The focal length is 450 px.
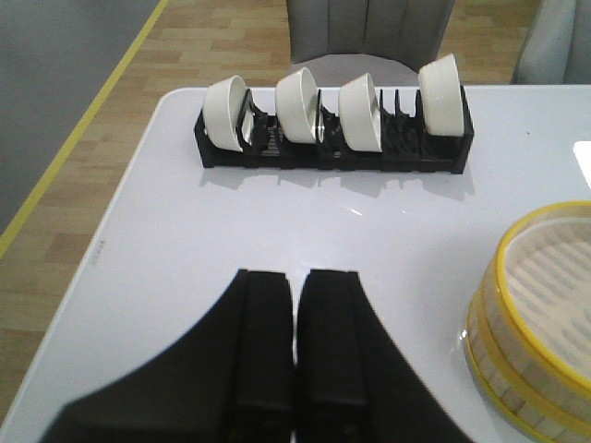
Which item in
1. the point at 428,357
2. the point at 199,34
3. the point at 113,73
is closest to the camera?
the point at 428,357

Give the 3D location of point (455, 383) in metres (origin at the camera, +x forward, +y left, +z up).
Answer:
(0.477, -0.167, -0.191)

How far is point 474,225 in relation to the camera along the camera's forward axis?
24.22 inches

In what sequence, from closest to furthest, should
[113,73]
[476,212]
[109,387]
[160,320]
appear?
[109,387], [160,320], [476,212], [113,73]

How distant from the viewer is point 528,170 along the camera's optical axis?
0.679 m

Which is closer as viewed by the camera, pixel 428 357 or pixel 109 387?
pixel 109 387

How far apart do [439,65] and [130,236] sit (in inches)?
19.24

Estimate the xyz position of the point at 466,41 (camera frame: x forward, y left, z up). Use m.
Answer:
(2.436, -0.910, 0.849)

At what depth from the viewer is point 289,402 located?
0.073 meters

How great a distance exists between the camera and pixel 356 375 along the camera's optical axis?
77 millimetres

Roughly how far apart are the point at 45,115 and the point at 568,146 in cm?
190.4

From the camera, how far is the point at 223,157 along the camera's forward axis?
0.713 meters

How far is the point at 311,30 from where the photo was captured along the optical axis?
137.1cm

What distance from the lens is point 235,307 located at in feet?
0.311

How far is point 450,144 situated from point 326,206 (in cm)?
20.6

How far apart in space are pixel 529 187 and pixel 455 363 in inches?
11.88

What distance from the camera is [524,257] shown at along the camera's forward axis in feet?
1.506

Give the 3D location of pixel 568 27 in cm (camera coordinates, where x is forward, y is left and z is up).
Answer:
(86.1, -51.4, 32.9)

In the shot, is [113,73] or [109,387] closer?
[109,387]

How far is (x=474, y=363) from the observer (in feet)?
1.549

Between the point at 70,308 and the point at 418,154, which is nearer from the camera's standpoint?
the point at 70,308

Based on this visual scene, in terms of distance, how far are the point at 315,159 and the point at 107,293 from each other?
345 mm

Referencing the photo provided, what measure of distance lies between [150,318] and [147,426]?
0.523m
